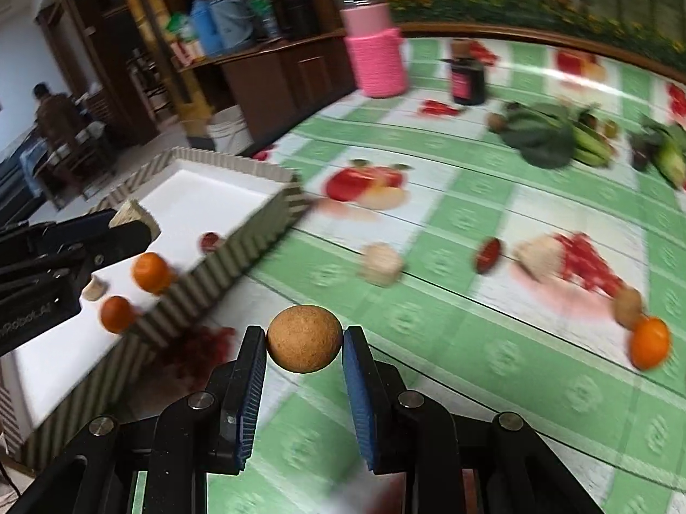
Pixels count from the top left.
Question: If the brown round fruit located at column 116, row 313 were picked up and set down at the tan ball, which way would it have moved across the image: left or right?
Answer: right

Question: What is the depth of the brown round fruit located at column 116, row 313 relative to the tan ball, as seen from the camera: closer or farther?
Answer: farther

